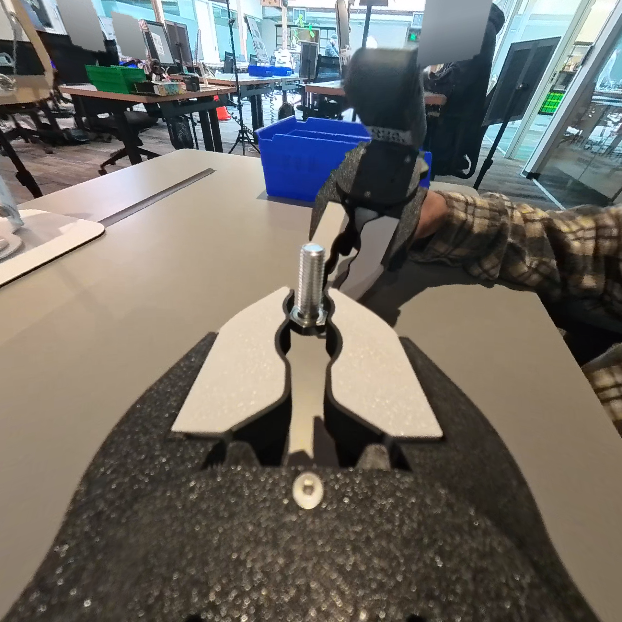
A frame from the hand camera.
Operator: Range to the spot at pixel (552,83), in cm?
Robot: 344.3 centimeters
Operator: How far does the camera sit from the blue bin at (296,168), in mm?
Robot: 449 millimeters
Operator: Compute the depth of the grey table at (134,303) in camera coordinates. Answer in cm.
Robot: 26.8 centimeters
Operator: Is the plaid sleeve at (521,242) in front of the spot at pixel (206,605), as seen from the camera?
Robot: no
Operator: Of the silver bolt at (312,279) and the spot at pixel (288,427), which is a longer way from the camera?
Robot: the spot at pixel (288,427)
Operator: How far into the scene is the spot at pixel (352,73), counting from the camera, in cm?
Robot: 15.7 centimeters
